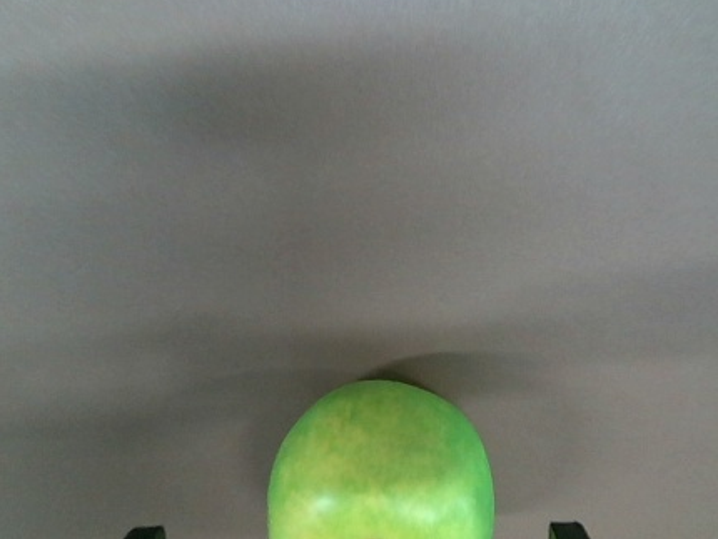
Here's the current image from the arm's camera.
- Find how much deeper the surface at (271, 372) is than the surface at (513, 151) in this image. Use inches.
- about 1.7 inches
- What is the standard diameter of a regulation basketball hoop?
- 18 inches (about 45.7 cm)
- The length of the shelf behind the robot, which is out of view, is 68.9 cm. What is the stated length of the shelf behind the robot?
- 68.9 cm
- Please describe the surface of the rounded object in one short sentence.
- The surface is smooth and slightly shiny, with faint mottled patches.
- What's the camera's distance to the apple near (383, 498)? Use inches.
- about 7.8 inches
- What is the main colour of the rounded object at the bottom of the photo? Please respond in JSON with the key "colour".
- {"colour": "green"}
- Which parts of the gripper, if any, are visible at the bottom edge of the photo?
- Two dark fingertips
